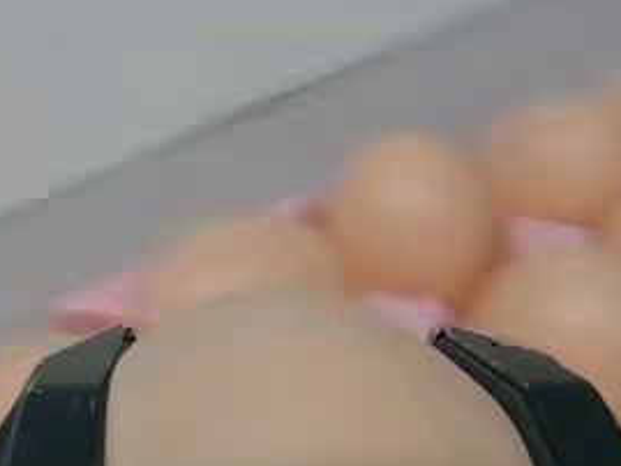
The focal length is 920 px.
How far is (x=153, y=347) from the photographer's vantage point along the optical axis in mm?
81

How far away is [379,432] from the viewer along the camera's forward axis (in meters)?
0.069

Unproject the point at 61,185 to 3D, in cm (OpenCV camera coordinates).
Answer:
(-7.2, -1.4, 25.9)

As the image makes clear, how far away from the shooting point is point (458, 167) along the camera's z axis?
0.217 metres

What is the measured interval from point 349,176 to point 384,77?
0.390ft

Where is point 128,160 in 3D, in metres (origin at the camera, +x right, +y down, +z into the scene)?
(-0.055, -0.022, 0.272)

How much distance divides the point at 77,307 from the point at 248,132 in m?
0.113

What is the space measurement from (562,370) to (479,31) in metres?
0.288

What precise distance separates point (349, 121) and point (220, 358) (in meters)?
0.232

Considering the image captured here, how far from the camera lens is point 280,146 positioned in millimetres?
288

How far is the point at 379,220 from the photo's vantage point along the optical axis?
0.205 metres

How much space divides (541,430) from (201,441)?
0.091 feet

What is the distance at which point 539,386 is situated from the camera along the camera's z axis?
0.080 meters

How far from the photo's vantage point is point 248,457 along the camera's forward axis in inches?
2.62

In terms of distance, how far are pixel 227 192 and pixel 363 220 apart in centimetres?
7.3

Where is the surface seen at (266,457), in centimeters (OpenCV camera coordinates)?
(-0.3, 1.7, 6.6)

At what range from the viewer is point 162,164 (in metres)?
0.274

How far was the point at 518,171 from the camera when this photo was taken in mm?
229
